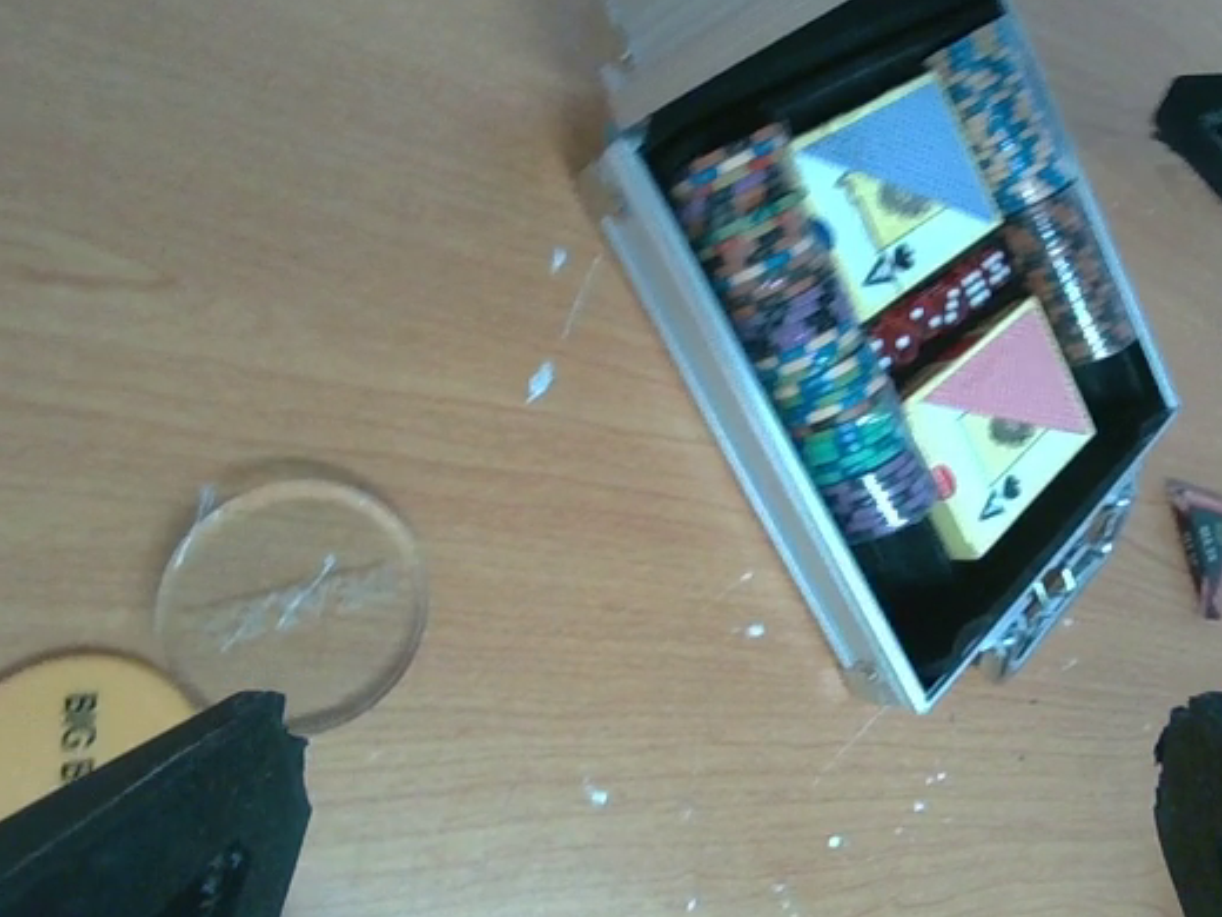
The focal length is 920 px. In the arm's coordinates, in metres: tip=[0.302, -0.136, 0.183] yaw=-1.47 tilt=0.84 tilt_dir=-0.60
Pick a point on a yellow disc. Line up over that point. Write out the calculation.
Yellow disc: at (59, 718)
Where the gripper would land: (338, 649)
Gap right in the image ≈ -0.057 m
Gap up in the image ≈ -0.012 m
Image right, in the arm's axes = (cos(yaw), sin(yaw)) = (cos(-1.47), sin(-1.47)) = (0.101, -0.995)
Image up, in the arm's axes = (-sin(yaw), cos(yaw)) = (0.995, 0.101)
Move = gap right · image right + gap up · image up = -0.057 · (0.101, -0.995) + (-0.012) · (0.995, 0.101) = (-0.018, 0.056) m
New position = tip + move = (0.302, -0.136) + (-0.018, 0.056) = (0.284, -0.080) m
Distance to move = √((-0.018)² + 0.056²) = 0.059 m
Lined up to begin with (within 0.02 m)? 0.059 ≥ 0.02, so no
